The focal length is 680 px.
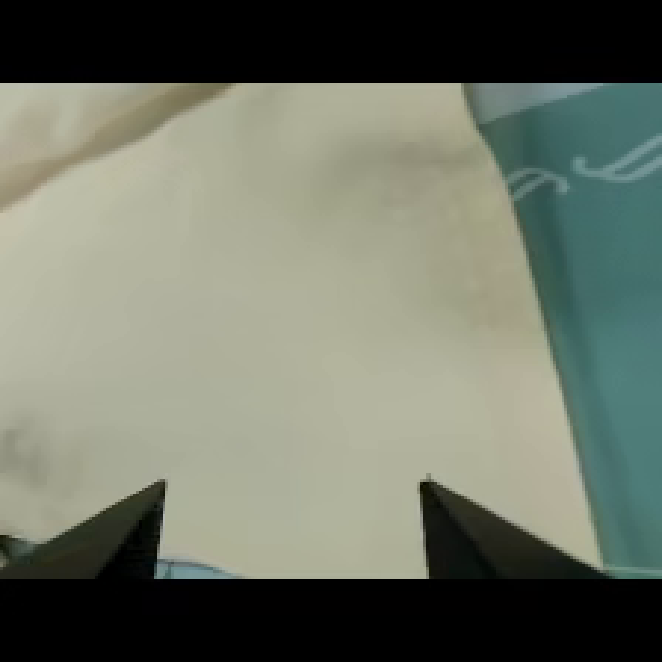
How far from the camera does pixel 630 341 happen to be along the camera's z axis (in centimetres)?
18.9

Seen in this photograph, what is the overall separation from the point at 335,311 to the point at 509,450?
7.7cm

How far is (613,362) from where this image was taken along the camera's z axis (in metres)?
0.19

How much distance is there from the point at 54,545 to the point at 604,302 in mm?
156

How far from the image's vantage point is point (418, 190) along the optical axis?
0.21m

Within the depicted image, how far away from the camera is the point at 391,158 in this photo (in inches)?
8.37

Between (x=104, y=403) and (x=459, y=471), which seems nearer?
(x=459, y=471)

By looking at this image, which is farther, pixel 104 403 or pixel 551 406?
pixel 104 403

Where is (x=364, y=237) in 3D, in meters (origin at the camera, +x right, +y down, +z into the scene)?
(0.026, -0.044, 0.229)

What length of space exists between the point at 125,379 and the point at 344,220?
0.15 meters

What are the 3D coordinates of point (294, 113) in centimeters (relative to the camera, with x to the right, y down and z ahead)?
(0.2, -8.6, 22.9)

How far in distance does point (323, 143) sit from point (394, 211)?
1.33 inches

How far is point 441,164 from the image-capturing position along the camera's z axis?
0.667 ft

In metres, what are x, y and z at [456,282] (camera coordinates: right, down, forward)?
(0.054, -0.027, 0.214)

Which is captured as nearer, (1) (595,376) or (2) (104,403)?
(1) (595,376)

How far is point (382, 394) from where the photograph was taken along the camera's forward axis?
246 mm

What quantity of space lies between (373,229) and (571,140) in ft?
0.22

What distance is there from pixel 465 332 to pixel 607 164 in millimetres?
64

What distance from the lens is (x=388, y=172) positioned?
8.46 inches

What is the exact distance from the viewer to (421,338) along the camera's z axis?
229mm

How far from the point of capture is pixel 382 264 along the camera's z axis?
0.748ft
